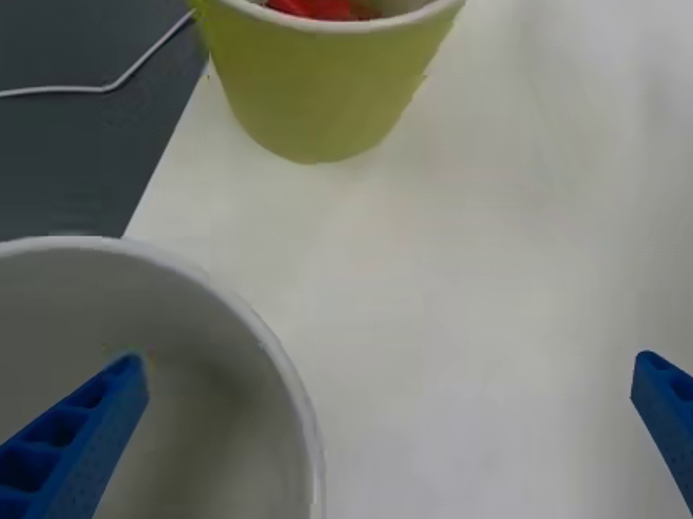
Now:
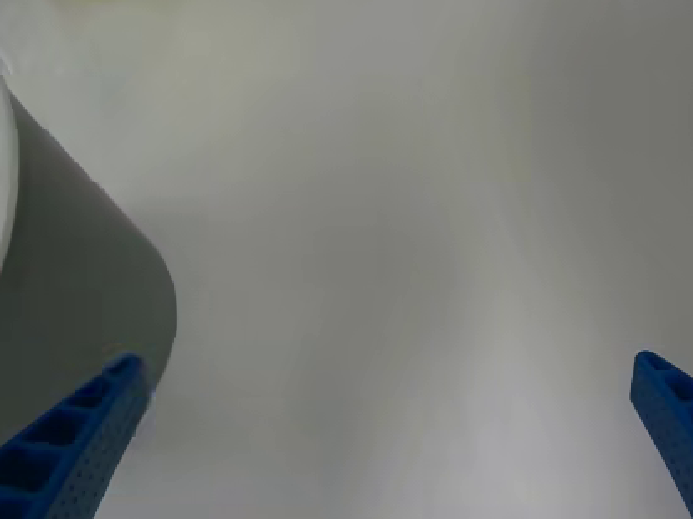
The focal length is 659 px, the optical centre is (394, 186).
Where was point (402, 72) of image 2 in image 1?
[526, 332]
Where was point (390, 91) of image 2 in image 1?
[511, 346]
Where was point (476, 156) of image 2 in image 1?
[569, 438]
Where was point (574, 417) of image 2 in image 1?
out of view
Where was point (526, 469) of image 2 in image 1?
out of view
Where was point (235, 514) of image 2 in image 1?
out of view
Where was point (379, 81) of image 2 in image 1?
[504, 332]
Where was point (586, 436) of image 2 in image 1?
out of view
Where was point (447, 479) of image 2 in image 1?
out of view
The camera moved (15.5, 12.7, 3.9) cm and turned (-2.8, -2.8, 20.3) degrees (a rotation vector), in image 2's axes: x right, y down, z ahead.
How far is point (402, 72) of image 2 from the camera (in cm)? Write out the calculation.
In image 1: (526, 332)
Lens distortion: small
With the camera's turn undone = (526, 332) rotated by (2.8, 2.8, -20.3) degrees = (595, 240)
Disparity in x = 595 - 402 = 193 px
Pixels from centre = 595 - 394 = 201 px
Depth = (focal length * move right - pixels from centre * move ahead) / disparity = (659 * 15.5 - 201 * 3.9) / 193 = (10214.5 - 783.9) / 193 = 9430.6 / 193 = 48.9 cm
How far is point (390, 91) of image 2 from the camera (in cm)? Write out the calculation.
In image 1: (511, 346)
Lens distortion: small
With the camera's turn undone = (511, 346) rotated by (2.8, 2.8, -20.3) degrees = (586, 259)
Disparity in x = 586 - 390 = 196 px
Pixels from centre = 586 - 394 = 192 px
Depth = (focal length * move right - pixels from centre * move ahead) / disparity = (659 * 15.5 - 192 * 3.9) / 196 = (10214.5 - 748.8) / 196 = 9465.7 / 196 = 48.3 cm
